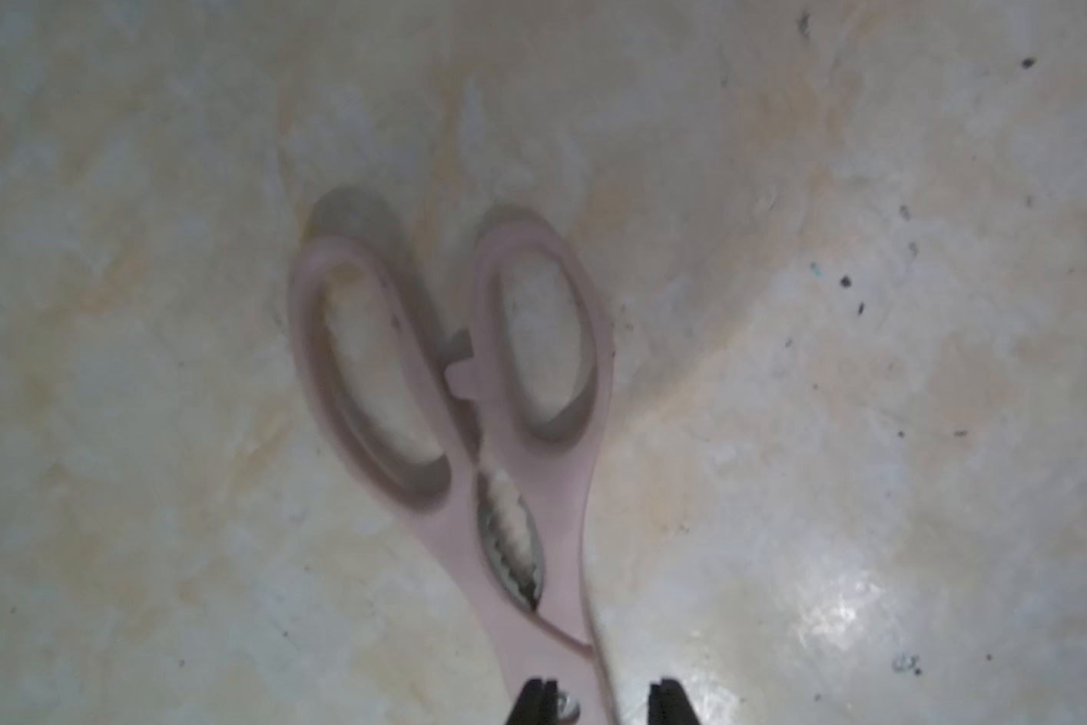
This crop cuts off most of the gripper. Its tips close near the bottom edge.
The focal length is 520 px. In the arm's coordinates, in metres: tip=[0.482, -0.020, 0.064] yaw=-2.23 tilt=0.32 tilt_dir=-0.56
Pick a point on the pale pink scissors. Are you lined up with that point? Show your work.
Pale pink scissors: at (543, 642)
Where the gripper would land: (587, 594)
Offset right in the picture ≈ -0.011 m
Offset up in the picture ≈ -0.012 m
Picture right, in the arm's axes = (cos(yaw), sin(yaw)) = (cos(-2.23), sin(-2.23)) = (-0.612, -0.790)
Picture up, in the arm's axes = (-sin(yaw), cos(yaw)) = (0.790, -0.612)
Move = offset right × picture right + offset up × picture up = -0.011 × (-0.612, -0.790) + (-0.012) × (0.790, -0.612) = (-0.003, 0.016) m
Goal = tip + move = (0.482, -0.020) + (-0.003, 0.016) = (0.479, -0.004) m
Distance to move = √((-0.003)² + 0.016²) = 0.016 m
Lined up (within 0.02 m)? 0.016 < 0.02, so yes
